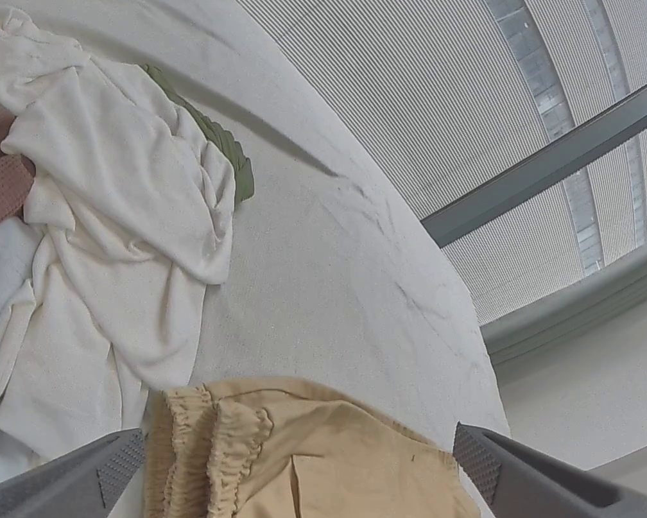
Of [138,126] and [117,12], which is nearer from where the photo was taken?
[138,126]

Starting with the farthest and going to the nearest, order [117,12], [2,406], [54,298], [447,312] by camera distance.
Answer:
[447,312]
[117,12]
[54,298]
[2,406]

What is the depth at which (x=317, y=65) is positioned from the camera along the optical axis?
1.13 metres

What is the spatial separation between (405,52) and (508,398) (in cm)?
192.1

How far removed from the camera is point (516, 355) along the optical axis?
1783 mm

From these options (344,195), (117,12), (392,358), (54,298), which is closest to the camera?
(54,298)

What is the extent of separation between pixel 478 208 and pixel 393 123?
20.29 inches

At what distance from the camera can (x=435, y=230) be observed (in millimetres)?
1481

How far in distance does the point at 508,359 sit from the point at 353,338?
183.4 centimetres

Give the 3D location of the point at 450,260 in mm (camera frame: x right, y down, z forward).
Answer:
(638, 7, 1625)

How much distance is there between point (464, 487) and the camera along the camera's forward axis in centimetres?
45.3

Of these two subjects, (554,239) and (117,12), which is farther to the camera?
(554,239)

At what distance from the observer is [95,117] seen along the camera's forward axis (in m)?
0.17

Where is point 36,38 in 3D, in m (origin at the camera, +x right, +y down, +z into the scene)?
(-0.203, -0.164, 0.161)

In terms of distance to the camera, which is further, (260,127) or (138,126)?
(260,127)

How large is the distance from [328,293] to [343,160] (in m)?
0.45

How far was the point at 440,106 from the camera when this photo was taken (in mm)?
1250

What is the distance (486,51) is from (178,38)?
120.6cm

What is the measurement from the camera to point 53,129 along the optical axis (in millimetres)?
135

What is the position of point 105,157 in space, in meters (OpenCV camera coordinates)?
(-0.122, -0.058, 0.160)

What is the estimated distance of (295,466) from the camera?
0.18m

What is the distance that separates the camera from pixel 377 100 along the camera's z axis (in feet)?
4.03

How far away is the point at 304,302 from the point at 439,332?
50.6 centimetres
